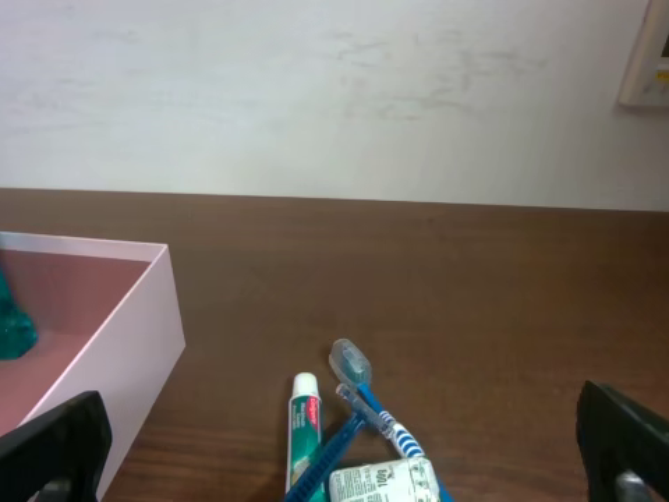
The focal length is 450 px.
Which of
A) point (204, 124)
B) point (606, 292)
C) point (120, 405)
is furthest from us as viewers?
point (204, 124)

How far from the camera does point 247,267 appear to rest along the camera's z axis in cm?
46.8

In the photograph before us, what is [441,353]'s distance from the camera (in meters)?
0.36

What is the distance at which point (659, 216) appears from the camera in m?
0.62

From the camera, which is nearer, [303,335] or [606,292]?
[303,335]

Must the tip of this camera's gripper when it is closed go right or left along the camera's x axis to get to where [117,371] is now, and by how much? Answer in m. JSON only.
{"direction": "left", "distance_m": 0.120}

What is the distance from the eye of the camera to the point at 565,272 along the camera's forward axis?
480mm

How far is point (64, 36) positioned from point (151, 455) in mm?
508

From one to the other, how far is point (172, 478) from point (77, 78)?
1.674ft

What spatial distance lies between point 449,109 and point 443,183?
0.10m

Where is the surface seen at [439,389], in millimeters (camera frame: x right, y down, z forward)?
(76, 100, 328)

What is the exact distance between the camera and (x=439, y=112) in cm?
57.2

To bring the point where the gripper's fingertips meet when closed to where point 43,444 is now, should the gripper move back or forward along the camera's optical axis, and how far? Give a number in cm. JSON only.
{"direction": "back", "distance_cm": 2.4}

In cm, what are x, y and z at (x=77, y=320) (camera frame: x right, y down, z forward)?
(-20.3, 5.5, 35.2)

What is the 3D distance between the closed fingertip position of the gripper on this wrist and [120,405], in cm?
21.0

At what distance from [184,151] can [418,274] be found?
35.5cm

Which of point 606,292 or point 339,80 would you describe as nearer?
point 606,292

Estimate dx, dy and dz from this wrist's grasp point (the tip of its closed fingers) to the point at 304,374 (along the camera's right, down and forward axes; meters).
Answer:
(-0.018, 0.049, 0.212)

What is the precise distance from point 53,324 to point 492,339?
35.9 centimetres

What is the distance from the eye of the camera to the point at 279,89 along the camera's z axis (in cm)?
56.0

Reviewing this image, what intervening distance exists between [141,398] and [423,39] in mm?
476

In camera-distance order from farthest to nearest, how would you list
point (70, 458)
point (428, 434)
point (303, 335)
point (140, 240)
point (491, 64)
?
1. point (491, 64)
2. point (140, 240)
3. point (303, 335)
4. point (428, 434)
5. point (70, 458)

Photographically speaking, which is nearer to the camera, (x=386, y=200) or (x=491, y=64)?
(x=491, y=64)

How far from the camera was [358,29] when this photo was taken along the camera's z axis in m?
0.52

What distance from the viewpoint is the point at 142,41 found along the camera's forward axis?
1.746ft

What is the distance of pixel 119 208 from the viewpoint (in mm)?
581

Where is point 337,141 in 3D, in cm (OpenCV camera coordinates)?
(0.4, -14.3, 59.2)
